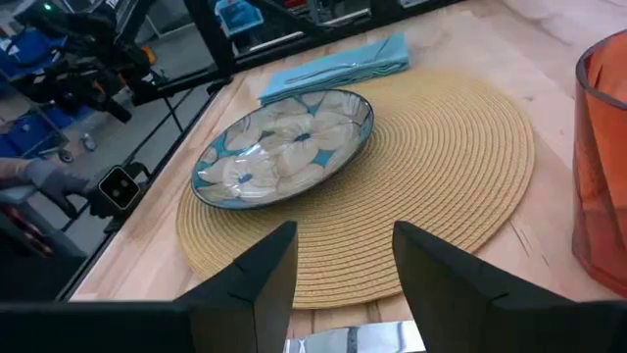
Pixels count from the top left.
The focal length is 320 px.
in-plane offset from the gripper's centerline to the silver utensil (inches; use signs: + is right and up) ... (+1.5, +1.9)
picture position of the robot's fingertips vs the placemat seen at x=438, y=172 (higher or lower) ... lower
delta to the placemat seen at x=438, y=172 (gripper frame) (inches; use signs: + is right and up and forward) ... (+3.7, -1.3, +6.3)
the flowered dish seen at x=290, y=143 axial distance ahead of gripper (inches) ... 10.5
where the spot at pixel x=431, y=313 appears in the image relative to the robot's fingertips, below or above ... below
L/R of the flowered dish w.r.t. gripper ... left
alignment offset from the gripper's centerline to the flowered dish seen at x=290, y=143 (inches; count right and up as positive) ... (-1.5, -1.4)
